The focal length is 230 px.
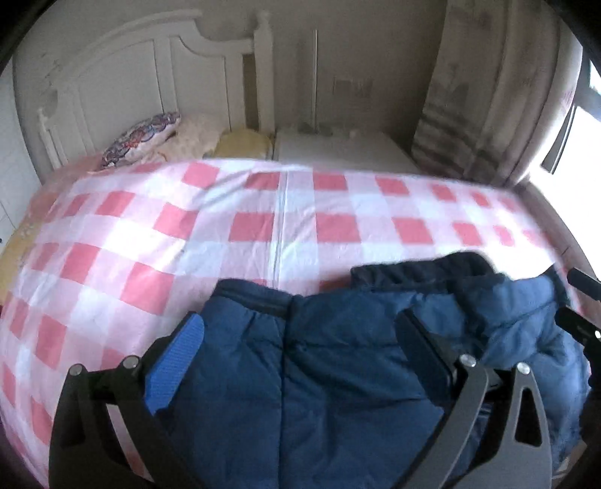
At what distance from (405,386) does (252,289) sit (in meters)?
0.153

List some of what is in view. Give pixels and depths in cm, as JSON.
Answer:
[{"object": "dark blue padded garment", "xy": [331, 361], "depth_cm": 15.5}]

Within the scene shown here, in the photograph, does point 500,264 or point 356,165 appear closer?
point 500,264

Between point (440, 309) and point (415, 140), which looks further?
point (415, 140)

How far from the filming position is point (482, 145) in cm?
54.7

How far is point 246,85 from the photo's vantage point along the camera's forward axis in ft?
2.654

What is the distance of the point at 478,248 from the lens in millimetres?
303

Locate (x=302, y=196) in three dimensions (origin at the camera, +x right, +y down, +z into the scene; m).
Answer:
(0.002, -0.082, 0.363)

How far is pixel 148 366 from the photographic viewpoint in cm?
6.2

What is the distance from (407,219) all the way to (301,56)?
88.5cm

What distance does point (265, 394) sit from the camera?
13.9cm

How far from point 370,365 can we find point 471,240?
301 mm

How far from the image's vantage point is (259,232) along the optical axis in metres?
0.309

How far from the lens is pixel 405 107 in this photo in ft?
3.020

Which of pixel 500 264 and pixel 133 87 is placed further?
pixel 133 87

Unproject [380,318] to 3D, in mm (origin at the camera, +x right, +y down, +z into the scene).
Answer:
(65, 57, 175)

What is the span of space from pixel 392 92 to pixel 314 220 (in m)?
0.984

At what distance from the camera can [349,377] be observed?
0.475 feet
